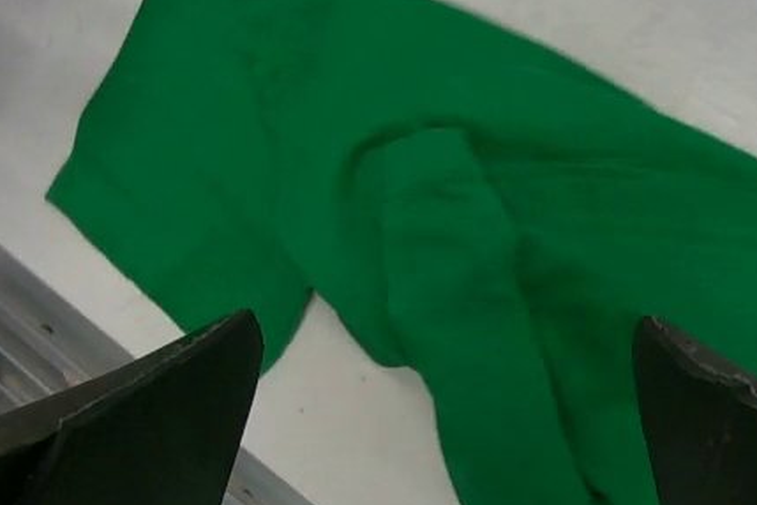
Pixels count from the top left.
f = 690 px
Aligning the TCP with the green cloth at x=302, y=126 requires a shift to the left.
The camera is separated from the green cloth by 13 inches.
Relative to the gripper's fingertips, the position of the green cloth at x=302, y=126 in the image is higher.
